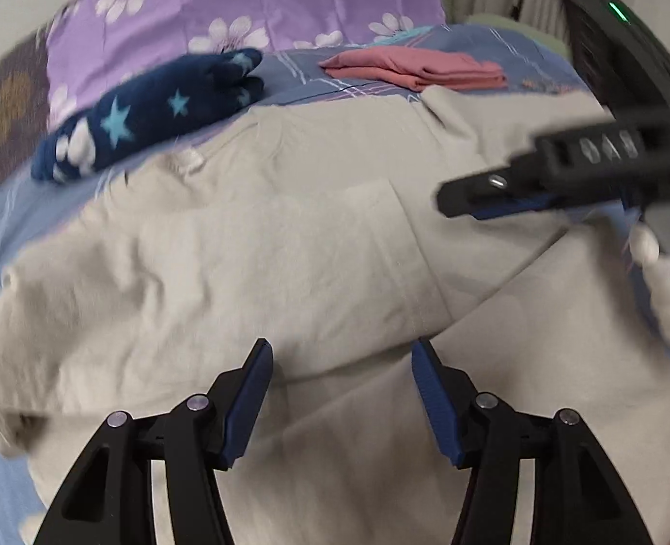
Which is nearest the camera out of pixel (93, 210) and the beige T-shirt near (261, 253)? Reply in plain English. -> Going with the beige T-shirt near (261, 253).
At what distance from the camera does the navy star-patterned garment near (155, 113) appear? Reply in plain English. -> Looks like 0.243 m.
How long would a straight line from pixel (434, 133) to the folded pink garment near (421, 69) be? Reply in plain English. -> Close to 0.121 m.
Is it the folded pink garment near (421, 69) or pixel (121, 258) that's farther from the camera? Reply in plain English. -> I'd go with the folded pink garment near (421, 69).
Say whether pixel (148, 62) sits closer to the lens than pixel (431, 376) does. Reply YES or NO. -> NO
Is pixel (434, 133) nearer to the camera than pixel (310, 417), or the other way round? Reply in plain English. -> Looks like pixel (310, 417).
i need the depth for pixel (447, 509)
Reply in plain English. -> 0.092 m, roughly.
